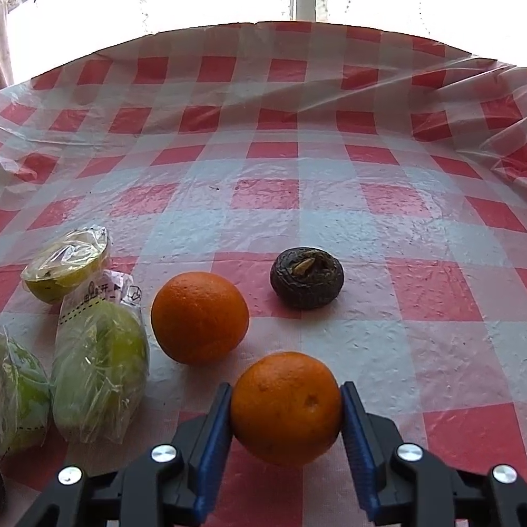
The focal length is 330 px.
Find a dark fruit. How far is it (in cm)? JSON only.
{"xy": [305, 278], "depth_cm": 16.8}
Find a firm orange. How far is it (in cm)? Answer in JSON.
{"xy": [200, 314], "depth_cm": 13.1}
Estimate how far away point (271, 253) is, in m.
0.212
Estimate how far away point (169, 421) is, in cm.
13.7
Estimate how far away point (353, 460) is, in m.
0.090
